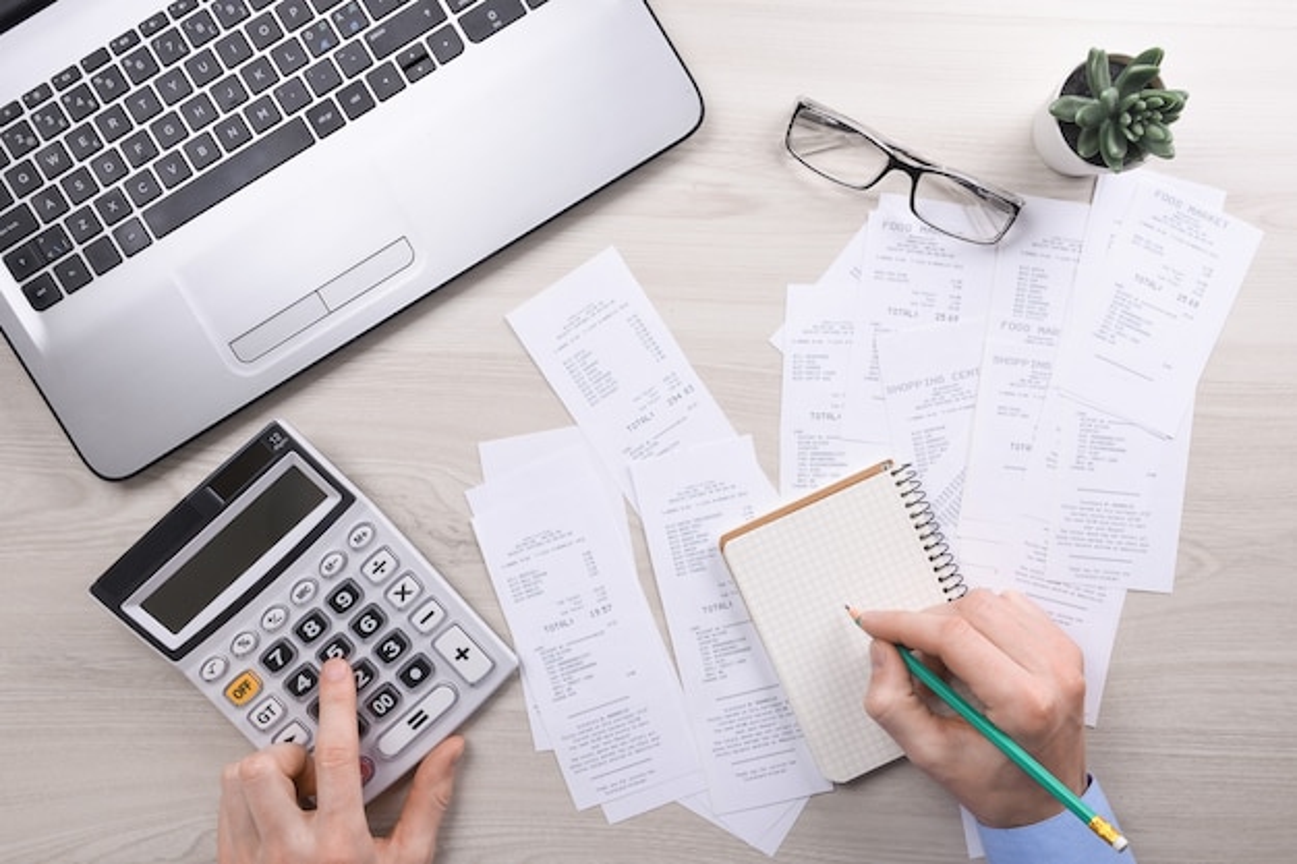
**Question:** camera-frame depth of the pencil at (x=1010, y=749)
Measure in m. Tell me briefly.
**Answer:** About 0.772 meters from the camera.

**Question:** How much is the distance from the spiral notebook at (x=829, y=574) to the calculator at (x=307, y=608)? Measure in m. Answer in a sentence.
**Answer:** I'd say 0.282 meters.

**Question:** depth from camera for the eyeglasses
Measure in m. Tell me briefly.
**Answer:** Estimated at 0.829 meters.

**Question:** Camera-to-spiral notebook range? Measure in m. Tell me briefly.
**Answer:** 0.822 meters or so.

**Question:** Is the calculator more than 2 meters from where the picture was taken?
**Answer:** nope

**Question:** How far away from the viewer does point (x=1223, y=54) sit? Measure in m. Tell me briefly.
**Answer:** 0.831 meters, roughly.

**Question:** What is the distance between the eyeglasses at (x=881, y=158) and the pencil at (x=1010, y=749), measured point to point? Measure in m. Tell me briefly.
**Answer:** Roughly 0.321 meters in a straight line.

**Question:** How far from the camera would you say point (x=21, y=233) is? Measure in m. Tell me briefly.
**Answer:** Around 0.774 meters.

